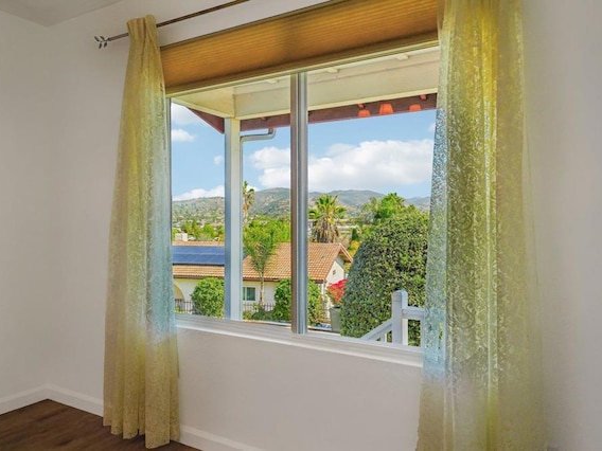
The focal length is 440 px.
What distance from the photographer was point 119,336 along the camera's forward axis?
97.6 inches

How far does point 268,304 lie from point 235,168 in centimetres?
79

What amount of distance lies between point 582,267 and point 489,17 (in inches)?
37.8

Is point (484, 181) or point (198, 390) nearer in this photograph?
point (484, 181)

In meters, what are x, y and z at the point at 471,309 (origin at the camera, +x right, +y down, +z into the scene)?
(0.61, 0.30, 1.59)

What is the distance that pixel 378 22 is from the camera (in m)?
1.90

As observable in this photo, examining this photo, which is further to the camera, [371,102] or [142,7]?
[142,7]

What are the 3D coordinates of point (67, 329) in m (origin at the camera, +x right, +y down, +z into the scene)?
(-1.65, 0.74, 3.11)

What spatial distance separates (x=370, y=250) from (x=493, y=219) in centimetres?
63

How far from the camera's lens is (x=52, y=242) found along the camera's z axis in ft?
10.4

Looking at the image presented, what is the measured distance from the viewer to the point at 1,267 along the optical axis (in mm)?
2944

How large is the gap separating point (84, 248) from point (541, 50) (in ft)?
9.37

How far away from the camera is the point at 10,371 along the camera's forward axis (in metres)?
2.97

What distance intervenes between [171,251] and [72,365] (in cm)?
131

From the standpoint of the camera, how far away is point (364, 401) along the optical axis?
1973mm

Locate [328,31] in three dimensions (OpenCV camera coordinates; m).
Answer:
(0.12, -0.90, 2.04)

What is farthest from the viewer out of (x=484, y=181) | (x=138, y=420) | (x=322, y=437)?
(x=138, y=420)

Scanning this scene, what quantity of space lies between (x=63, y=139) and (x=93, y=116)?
15.0 inches

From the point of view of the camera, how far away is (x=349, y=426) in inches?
78.9

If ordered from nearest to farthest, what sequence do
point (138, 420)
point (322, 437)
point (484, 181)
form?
point (484, 181) < point (322, 437) < point (138, 420)

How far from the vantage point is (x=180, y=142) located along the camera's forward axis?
2.69 metres

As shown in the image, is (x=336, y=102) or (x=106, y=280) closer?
(x=336, y=102)

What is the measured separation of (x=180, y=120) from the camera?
269cm
